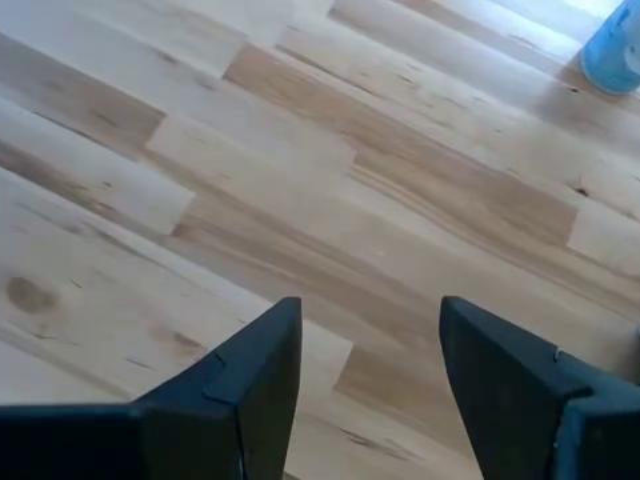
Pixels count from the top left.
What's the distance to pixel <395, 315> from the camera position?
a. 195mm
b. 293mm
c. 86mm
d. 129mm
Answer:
b
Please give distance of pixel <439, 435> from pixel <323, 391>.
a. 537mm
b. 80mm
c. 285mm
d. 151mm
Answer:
b
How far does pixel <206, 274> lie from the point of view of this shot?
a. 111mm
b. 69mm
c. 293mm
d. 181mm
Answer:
c
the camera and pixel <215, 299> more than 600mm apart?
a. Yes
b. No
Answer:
b
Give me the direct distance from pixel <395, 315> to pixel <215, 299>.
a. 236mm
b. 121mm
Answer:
b
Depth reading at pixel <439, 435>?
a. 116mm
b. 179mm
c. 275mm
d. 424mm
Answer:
c
